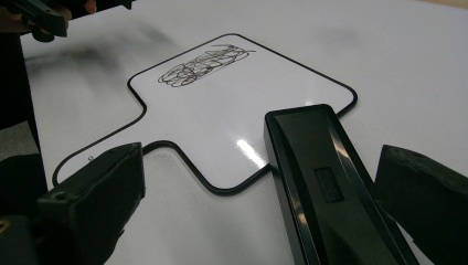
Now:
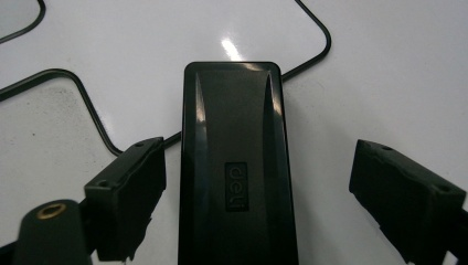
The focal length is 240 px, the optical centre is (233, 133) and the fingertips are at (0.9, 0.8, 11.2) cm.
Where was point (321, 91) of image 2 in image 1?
[362, 126]
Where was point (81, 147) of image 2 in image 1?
[183, 192]
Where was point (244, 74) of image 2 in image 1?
[308, 113]
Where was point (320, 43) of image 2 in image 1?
[349, 96]
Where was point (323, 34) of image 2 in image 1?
[349, 91]
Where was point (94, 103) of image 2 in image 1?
[190, 158]
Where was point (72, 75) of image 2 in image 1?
[170, 143]
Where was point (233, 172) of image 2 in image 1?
[321, 175]
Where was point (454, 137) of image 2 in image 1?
out of view
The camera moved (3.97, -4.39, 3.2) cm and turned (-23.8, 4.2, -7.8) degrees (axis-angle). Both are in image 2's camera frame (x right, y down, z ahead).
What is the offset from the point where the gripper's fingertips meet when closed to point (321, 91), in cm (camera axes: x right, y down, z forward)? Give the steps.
In image 1: (362, 126)
Lens distortion: small
With the camera's turn undone = (362, 126) rotated by (23.8, -4.2, 7.8) degrees = (357, 40)
Shift in y = 40 - 91 = -51 px
Pixels from centre = 40 - 133 = -93 px
Depth = (focal length * move down - pixels from centre * move ahead) / shift = (240 * (-4.39) - (-93) * 3.2) / (-51) = (-1053.6 - (-297.6)) / (-51) = -756 / (-51) = 14.8 cm
Right of the camera = (x - centre x) * depth / focal length = (321 - 233) * 14.8 / 240 = 5.4 cm
Down from the camera = (y - centre y) * depth / focal length = (91 - 133) * 14.8 / 240 = -2.6 cm
From the fingertips = (right, down, depth) - fingertips = (5.4, -2.6, 14.8) - (0.9, 0.8, 11.2) = (4.5, -3.4, 3.6) cm
Between the fingers? no
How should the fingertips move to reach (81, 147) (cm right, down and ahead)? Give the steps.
In image 1: (183, 192)
Lens distortion: small
With the camera's turn undone = (183, 192) rotated by (23.8, -4.2, 7.8) degrees = (164, 82)
Shift in x = 164 - 81 = 83 px
Pixels from centre = 164 - 233 = -69 px
Depth = (focal length * move right - pixels from centre * move ahead) / shift = (240 * 3.97 - (-69) * 3.2) / 83 = (952.8 - (-220.8)) / 83 = 1173.6 / 83 = 14.1 cm
Right of the camera = (x - centre x) * depth / focal length = (81 - 233) * 14.1 / 240 = -8.9 cm
Down from the camera = (y - centre y) * depth / focal length = (147 - 133) * 14.1 / 240 = 0.8 cm
From the fingertips = (right, down, depth) - fingertips = (-8.9, 0.8, 14.1) - (0.9, 0.8, 11.2) = (-9.8, 0.0, 2.9) cm
Between the fingers? no
